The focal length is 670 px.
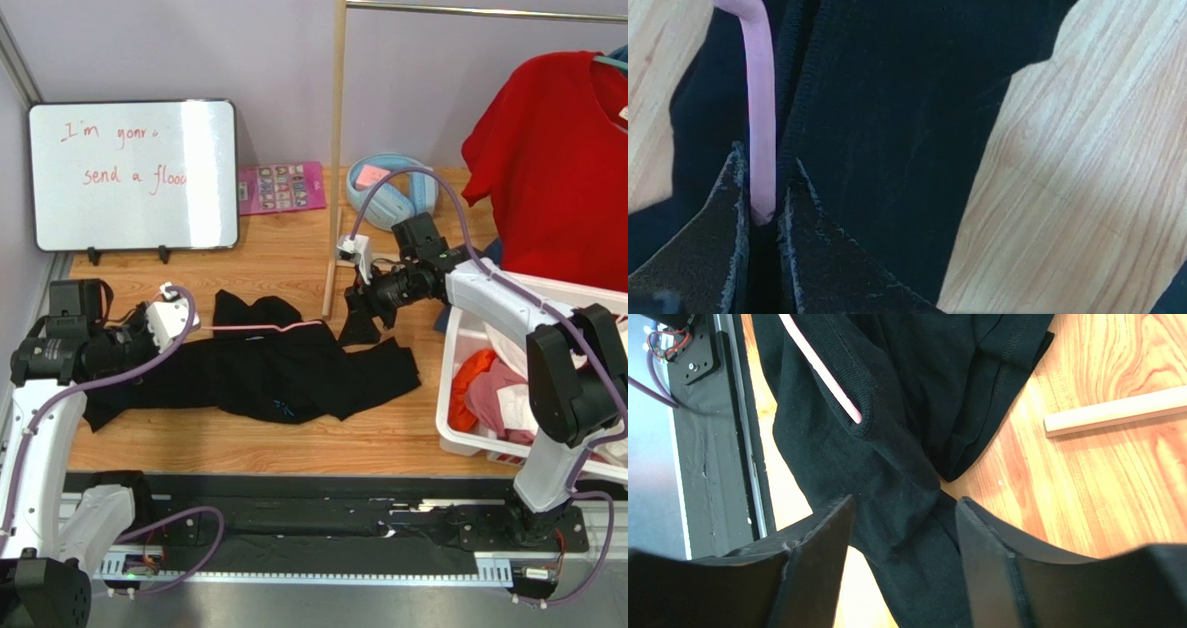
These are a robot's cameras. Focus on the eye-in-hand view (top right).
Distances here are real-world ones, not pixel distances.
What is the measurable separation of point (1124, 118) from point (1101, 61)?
1.01 inches

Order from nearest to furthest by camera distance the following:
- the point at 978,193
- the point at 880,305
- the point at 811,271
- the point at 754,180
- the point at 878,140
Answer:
1. the point at 880,305
2. the point at 811,271
3. the point at 754,180
4. the point at 878,140
5. the point at 978,193

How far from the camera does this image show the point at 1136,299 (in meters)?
0.32

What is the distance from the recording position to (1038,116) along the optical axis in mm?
307

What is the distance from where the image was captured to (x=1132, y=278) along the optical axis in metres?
0.32

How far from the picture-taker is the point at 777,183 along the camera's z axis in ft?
0.41

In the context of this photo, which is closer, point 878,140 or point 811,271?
point 811,271

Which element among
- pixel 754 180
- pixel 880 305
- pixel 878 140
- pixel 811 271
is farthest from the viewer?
pixel 878 140

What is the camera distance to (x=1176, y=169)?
12.12 inches

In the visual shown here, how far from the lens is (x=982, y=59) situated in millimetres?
288

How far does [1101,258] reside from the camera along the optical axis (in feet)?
1.03

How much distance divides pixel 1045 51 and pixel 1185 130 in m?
0.07

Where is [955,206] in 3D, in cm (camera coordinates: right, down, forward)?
(1.9, 2.1, 31.0)

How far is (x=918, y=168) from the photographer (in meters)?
0.30

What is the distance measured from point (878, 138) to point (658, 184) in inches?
4.61

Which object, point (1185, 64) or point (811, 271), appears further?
point (1185, 64)

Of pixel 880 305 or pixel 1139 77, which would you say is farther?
pixel 1139 77

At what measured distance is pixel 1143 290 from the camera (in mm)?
316

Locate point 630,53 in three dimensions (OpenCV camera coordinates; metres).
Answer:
(-0.137, -0.051, 0.311)

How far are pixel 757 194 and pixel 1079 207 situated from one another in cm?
21.8

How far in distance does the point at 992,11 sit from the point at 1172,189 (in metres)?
0.11

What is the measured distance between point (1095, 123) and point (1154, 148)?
0.03 meters

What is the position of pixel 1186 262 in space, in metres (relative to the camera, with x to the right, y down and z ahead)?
(0.114, 0.043, 0.315)
